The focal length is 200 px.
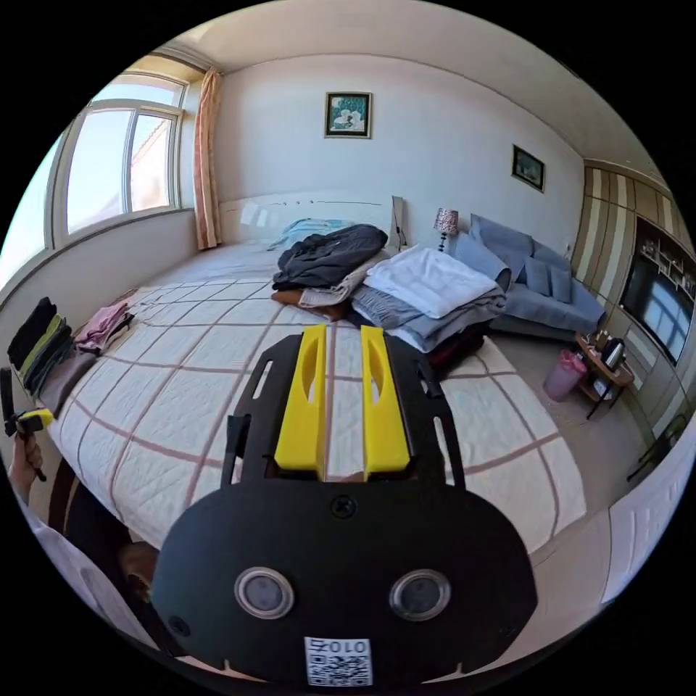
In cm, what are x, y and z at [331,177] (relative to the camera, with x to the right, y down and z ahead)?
(-16.9, -167.6, 147.7)

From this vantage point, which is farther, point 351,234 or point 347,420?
point 351,234

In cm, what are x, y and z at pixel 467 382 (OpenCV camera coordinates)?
(24.0, 5.6, 37.1)

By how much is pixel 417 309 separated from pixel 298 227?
1.617 metres

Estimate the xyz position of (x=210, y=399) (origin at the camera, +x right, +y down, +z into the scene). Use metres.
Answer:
(-0.249, 0.080, 0.309)

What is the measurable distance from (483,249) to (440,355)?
160.6 cm

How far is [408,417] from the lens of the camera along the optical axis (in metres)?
0.072

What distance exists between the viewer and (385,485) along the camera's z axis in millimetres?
49

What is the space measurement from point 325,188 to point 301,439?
7.186 ft

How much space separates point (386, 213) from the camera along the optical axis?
5.392 ft

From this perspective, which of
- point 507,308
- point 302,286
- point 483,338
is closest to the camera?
point 483,338

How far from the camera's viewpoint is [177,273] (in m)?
1.012

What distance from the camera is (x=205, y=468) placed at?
215mm

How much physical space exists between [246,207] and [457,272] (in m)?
2.186

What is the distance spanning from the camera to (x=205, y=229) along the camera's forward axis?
4.675 feet

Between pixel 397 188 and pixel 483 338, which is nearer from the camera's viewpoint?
pixel 483 338

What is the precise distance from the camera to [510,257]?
1.563 metres

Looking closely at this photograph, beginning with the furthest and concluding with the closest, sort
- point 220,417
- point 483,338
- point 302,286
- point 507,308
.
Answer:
point 507,308
point 302,286
point 483,338
point 220,417

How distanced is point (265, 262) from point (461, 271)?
1.089 meters

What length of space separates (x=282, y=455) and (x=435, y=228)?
87.20 inches

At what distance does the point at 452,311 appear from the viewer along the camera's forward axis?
0.340 metres

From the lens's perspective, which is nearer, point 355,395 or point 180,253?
point 355,395

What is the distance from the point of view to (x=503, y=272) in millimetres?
1149
